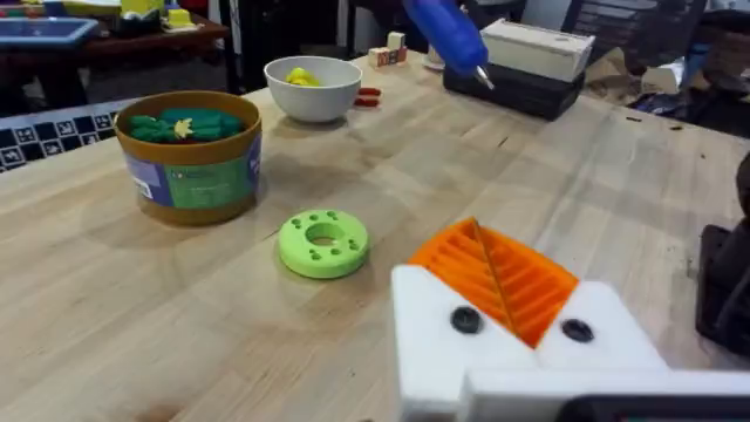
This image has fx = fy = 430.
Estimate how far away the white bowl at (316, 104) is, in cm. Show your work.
Actual size ~ 12.9 cm
Edge pixels: (270, 89), (358, 89)
Apparent size = 358 - 270 = 88 px
Distance = focal length * actual size / apparent size = 430 * 12.9 / 88 = 63.0 cm
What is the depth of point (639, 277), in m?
0.439
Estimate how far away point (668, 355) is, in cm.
35.9
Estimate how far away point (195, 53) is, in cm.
355.2
